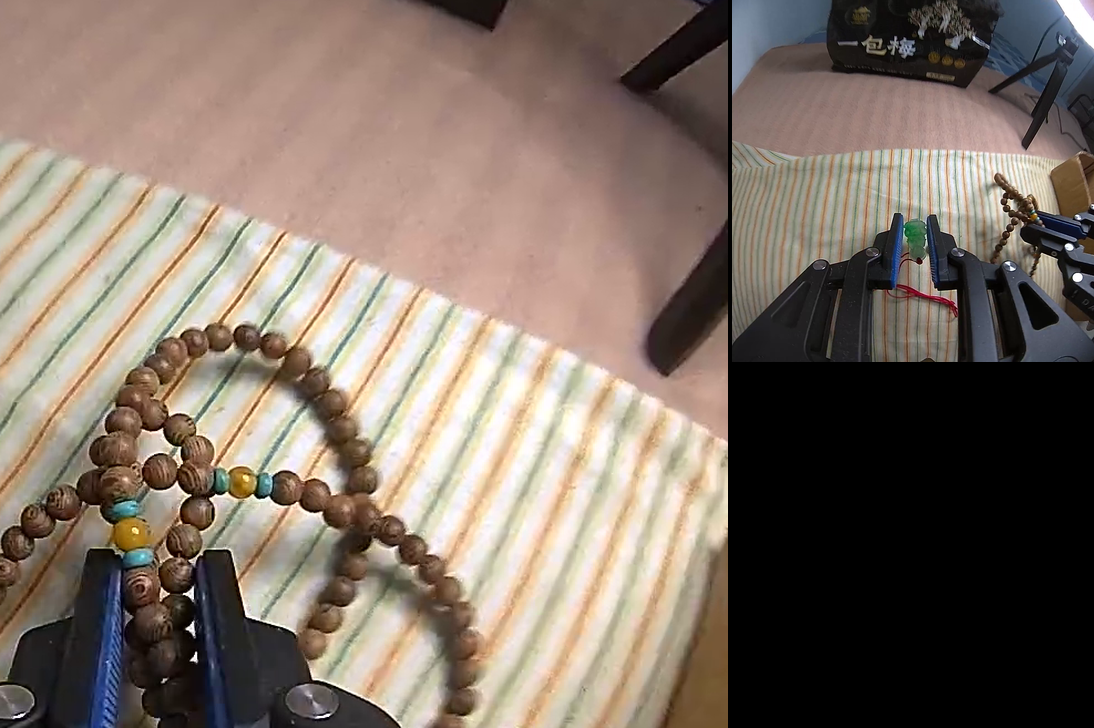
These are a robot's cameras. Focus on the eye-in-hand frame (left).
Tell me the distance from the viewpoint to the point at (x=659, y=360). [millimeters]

184 millimeters.

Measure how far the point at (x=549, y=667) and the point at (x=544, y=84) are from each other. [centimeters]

I'd say 18.4 centimeters.

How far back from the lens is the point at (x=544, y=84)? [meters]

Estimated at 0.223 meters.

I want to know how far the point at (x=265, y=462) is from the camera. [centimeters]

Around 13.8 centimeters.

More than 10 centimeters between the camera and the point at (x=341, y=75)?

Yes

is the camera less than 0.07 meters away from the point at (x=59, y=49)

No

